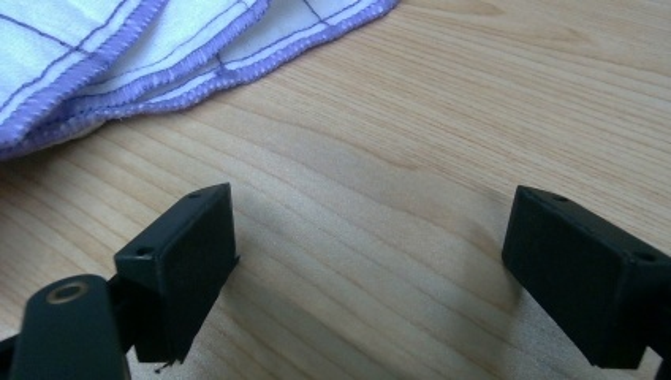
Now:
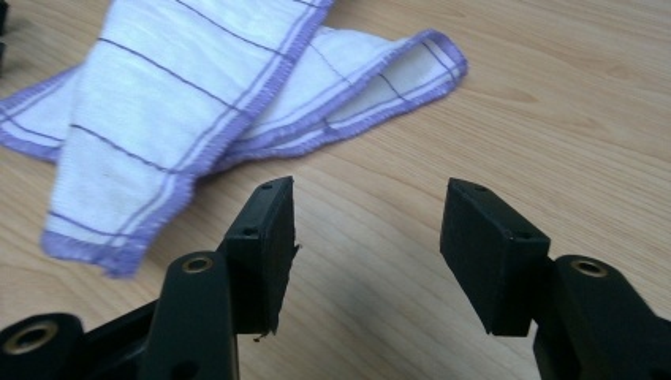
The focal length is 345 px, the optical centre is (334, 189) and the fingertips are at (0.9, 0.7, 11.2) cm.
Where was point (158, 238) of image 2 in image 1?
out of view
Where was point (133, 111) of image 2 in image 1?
out of view
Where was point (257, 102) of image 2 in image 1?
[116, 40]
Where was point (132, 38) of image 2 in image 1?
out of view
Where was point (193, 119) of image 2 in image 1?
[9, 68]
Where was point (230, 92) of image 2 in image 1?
[73, 28]
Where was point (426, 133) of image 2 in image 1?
[354, 66]
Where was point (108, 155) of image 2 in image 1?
out of view
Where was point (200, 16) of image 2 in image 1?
out of view
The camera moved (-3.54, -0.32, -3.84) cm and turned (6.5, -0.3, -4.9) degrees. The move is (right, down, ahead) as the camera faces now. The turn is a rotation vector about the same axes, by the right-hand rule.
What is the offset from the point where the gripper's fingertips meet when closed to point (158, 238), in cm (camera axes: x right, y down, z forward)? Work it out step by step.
Match in image 1: out of view, so can't triangulate
Estimated depth ≈ 14.1 cm
Right of the camera = (x - centre x) × depth / focal length = (158 - 334) × 14.1 / 345 = -7.2 cm
Down from the camera = (y - centre y) × depth / focal length = (238 - 189) × 14.1 / 345 = 2.0 cm
From the fingertips = (right, down, depth) - fingertips = (-7.2, 2.0, 14.1) - (0.9, 0.7, 11.2) = (-8.1, 1.3, 2.9) cm
If I closed now, would that point be between the fingertips? no
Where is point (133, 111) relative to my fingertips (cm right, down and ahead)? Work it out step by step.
Match in image 1: out of view, so can't triangulate
Estimated depth ≈ 14.4 cm
Right of the camera = (x - centre x) × depth / focal length = (133 - 334) × 14.4 / 345 = -8.4 cm
Down from the camera = (y - centre y) × depth / focal length = (111 - 189) × 14.4 / 345 = -3.3 cm
From the fingertips = (right, down, depth) - fingertips = (-8.4, -3.3, 14.4) - (0.9, 0.7, 11.2) = (-9.3, -4.0, 3.2) cm
If I closed now, would that point be between the fingertips? no
